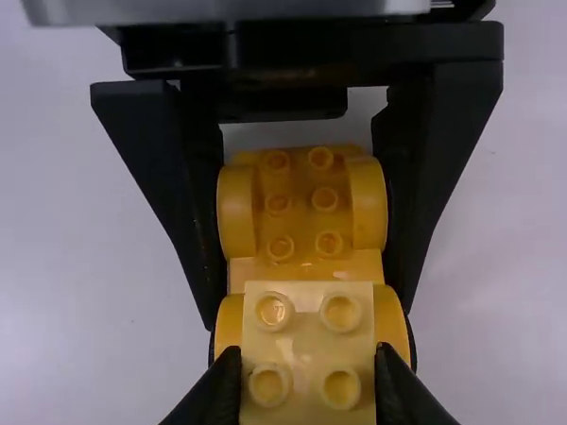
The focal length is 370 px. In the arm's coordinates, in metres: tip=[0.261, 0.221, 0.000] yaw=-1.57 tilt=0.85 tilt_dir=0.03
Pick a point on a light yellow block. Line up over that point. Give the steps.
Light yellow block: pixel (307, 331)
Going straight down, the gripper lands at: (306, 366)
Offset right in the image ≈ 0.001 m
Offset up in the image ≈ 0.007 m
Image right, in the arm's axes = (cos(yaw), sin(yaw)) = (cos(-1.57), sin(-1.57)) = (0.001, -1.000)
Image up, in the arm's axes = (-sin(yaw), cos(yaw)) = (1.000, 0.001)
Move = offset right × image right + offset up × image up = 0.001 × (0.001, -1.000) + 0.007 × (1.000, 0.001) = (0.007, -0.001) m
Target = tip + move = (0.261, 0.221) + (0.007, -0.001) = (0.268, 0.220) m
Length of the move = √(0.007² + (-0.001)²) = 0.007 m
Already lined up (within 0.02 m)? 0.007 < 0.02, so yes
